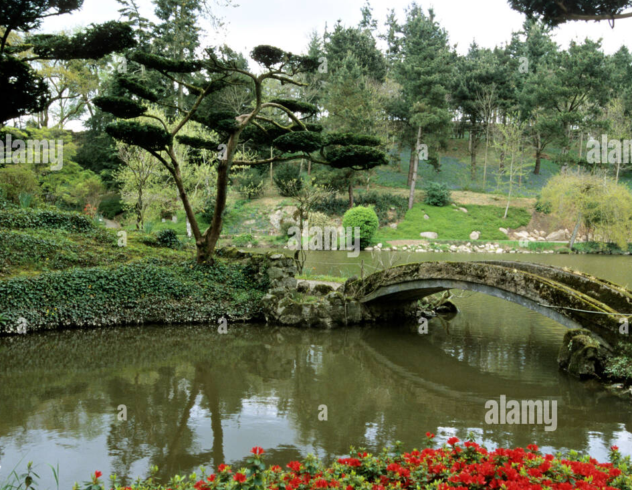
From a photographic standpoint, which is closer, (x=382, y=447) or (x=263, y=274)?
(x=382, y=447)

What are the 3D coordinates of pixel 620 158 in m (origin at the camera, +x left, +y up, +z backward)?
(-24.46, 6.94, -40.95)

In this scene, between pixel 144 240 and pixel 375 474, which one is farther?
pixel 144 240

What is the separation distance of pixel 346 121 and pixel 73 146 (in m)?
18.8

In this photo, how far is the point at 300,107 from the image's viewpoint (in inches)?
646

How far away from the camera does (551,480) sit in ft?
13.7

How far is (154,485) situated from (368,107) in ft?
122

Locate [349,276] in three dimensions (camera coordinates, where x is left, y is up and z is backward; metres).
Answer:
(-1.36, -1.28, -20.57)

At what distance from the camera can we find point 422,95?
134 feet

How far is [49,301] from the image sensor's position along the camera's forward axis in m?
14.0

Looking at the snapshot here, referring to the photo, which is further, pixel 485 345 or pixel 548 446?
pixel 485 345

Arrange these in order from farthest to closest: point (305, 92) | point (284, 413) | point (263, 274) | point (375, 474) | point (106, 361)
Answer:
1. point (305, 92)
2. point (263, 274)
3. point (106, 361)
4. point (284, 413)
5. point (375, 474)

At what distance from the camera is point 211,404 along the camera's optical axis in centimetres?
907

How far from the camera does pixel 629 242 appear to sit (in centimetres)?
3302

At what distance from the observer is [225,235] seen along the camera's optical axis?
34.9 metres

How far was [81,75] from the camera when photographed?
35836 mm

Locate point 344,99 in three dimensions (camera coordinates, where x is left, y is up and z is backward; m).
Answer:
(-2.12, 10.83, -38.84)

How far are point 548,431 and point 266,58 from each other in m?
11.5

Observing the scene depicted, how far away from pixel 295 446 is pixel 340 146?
11.0 m

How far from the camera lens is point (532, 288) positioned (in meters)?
11.4

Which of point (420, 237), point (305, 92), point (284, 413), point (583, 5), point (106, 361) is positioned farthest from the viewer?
point (305, 92)

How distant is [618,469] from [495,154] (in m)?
47.8

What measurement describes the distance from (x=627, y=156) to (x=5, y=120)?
4467 centimetres
